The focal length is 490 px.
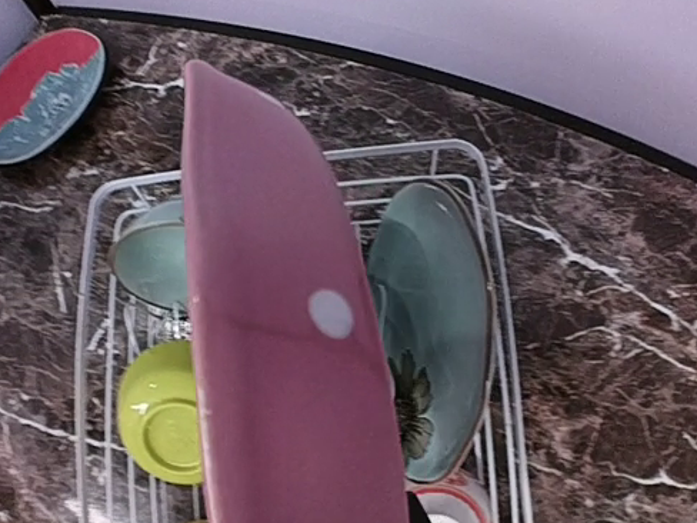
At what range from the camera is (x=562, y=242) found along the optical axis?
43.7 cm

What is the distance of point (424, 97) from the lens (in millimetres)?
501

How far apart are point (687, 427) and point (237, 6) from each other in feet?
2.25

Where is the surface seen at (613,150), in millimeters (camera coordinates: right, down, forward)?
(286, -120, 468)

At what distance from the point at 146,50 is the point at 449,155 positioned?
1.339 ft

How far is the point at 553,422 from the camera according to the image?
38.4 cm

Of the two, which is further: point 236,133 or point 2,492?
point 2,492

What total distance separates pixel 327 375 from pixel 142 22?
690 millimetres

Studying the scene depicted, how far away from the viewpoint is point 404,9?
46.7 centimetres

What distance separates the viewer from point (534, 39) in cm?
43.6

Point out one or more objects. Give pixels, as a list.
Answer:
- pale green plate (439, 313)

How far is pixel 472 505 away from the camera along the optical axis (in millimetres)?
307

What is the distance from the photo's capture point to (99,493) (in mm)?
384

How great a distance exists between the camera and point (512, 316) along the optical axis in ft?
1.37

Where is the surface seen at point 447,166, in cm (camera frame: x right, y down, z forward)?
(9.8, -9.4, 47.1)

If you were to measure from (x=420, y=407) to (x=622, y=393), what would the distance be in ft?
0.69

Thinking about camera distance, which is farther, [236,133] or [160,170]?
[160,170]

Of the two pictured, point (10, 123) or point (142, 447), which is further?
point (10, 123)
